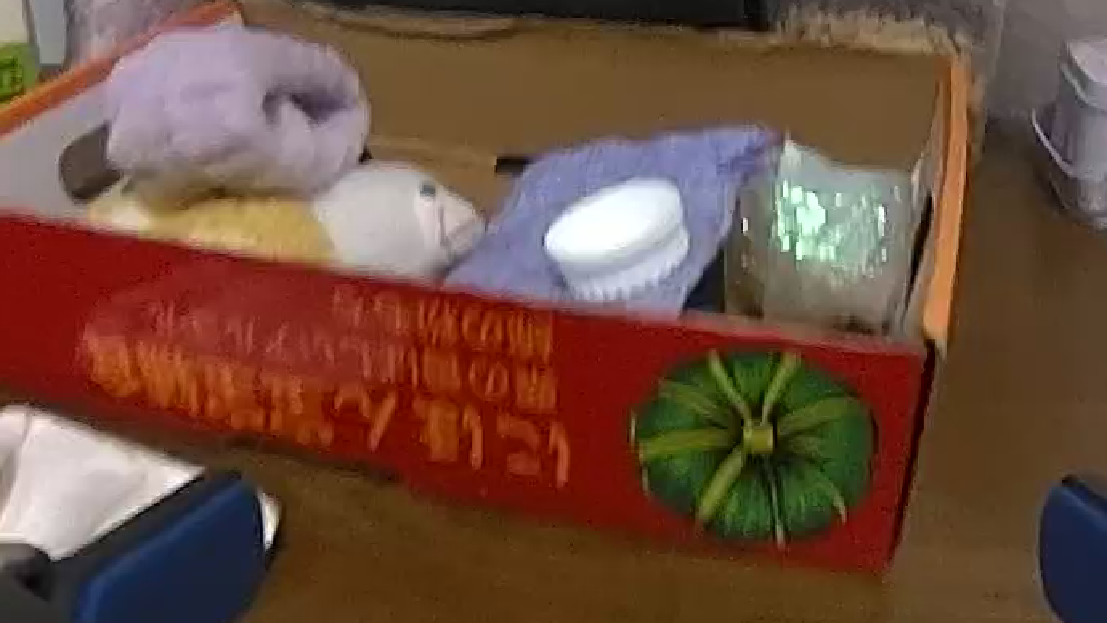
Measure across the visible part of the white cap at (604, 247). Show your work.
Actual size ≈ 3.8 cm
Edges: (560, 270), (682, 209)
Size in pixels = √((682 − 560)² + (270 − 209)²) = 136 px
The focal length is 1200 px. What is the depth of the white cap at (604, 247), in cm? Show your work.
Distance from the camera = focal length × actual size / size in pixels = 1200 × 3.8 / 136 = 33.5 cm
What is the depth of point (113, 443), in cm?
31.6
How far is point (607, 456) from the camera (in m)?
0.290
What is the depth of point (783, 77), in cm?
47.3
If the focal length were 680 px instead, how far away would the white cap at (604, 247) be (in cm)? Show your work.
Distance from the camera = focal length × actual size / size in pixels = 680 × 3.8 / 136 = 19.0 cm
